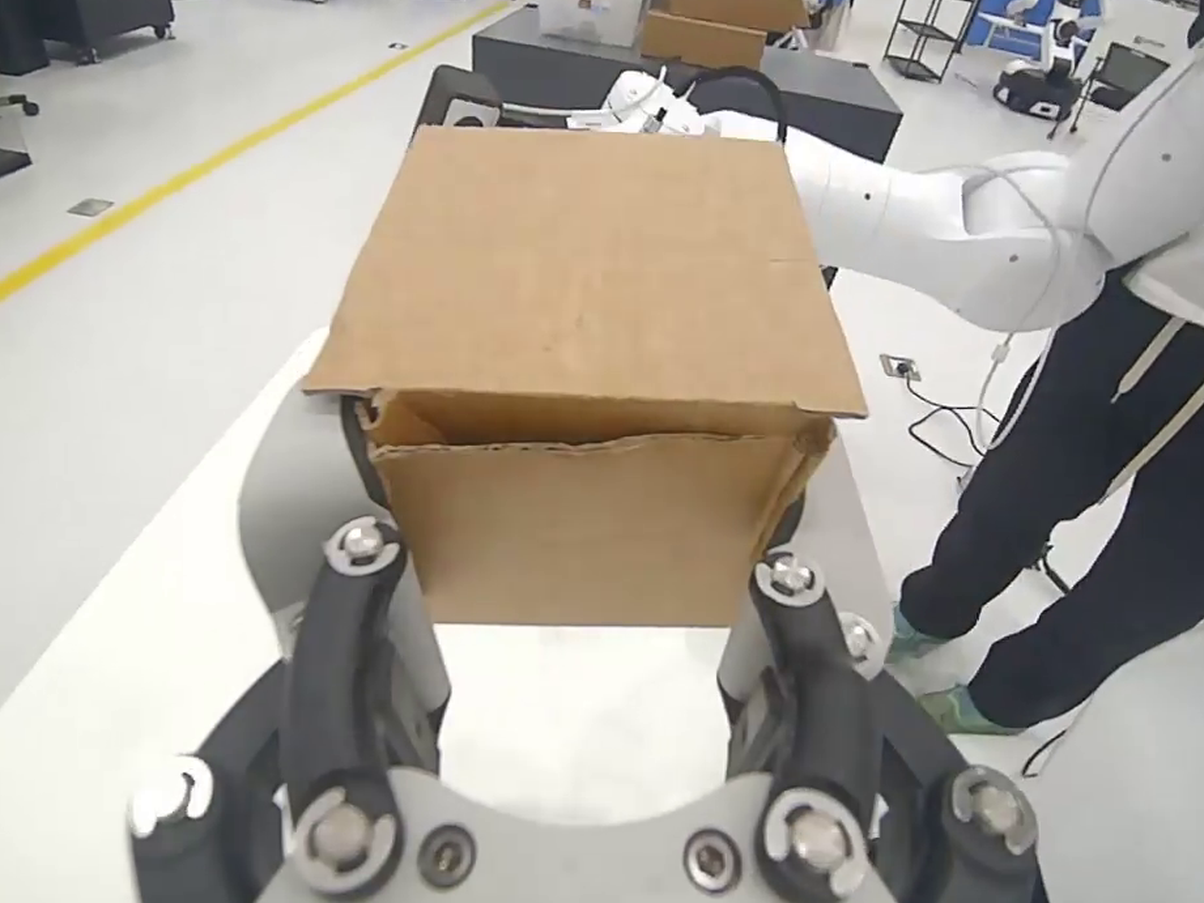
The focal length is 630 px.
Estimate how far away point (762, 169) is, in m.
0.129
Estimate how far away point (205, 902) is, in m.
0.061
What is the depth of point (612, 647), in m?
0.503
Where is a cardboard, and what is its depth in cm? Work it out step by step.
Pixel: (592, 340)
Edge pixels: (312, 370), (859, 387)
Size in the image = sqrt((859 - 312)^2 + (387 - 370)^2) = 547 px
Physical size: about 8.4 cm
Distance = focal length * physical size / size in the image = 630 * 8.4 / 547 = 9.7 cm
